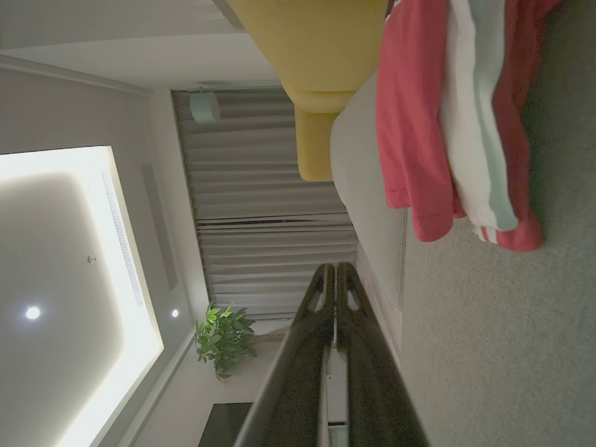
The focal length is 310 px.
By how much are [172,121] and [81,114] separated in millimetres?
1102

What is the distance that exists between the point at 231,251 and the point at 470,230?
13.368 ft

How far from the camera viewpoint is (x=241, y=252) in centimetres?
413.6

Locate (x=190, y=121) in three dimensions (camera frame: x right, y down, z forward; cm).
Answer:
(-121.9, -116.2, 374.5)

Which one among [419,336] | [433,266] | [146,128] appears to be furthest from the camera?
[146,128]

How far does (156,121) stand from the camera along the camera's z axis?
3710mm

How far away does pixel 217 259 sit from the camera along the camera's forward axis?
13.775 ft

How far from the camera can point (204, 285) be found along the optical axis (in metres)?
4.255

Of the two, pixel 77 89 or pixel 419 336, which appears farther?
pixel 77 89

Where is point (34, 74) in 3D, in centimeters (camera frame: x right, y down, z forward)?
(-177.1, -100.0, 225.2)

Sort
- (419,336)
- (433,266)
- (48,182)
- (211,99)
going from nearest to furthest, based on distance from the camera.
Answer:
1. (433,266)
2. (419,336)
3. (48,182)
4. (211,99)

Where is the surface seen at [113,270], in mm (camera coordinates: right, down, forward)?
(-1744, 451, 3056)

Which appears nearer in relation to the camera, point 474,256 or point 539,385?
point 539,385

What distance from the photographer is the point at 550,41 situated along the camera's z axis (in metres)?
0.136

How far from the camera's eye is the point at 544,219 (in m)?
0.138

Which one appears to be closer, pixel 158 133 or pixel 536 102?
pixel 536 102

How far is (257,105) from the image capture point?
11.956 feet

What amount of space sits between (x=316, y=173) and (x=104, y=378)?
2.646 metres

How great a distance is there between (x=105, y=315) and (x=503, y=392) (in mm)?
3375

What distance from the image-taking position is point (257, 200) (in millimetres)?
3931

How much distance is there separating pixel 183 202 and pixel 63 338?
1.944 meters

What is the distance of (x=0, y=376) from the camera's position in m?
1.752

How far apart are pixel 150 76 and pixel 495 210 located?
3.226m
